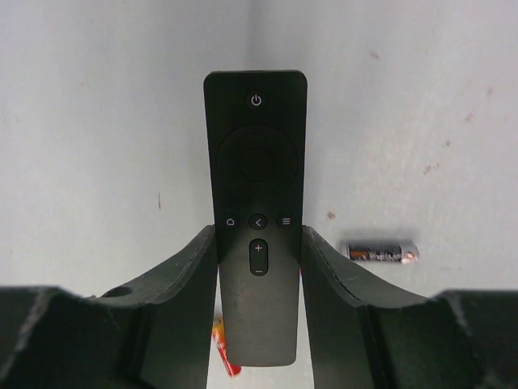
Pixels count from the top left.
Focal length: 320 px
Would shoving the silvery-dark battery near [401, 253] leftward bring it closer to the middle of the picture? Return JSON.
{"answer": "yes"}
Is it untrue that the silvery-dark battery near [401, 253] is not left of the remote control? Return JSON.
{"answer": "no"}
If a depth map placed the silvery-dark battery near [401, 253] at the distance where the remote control really is, would the mapped distance for the silvery-dark battery near [401, 253] be too high or too low? Return JSON.
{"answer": "too low"}
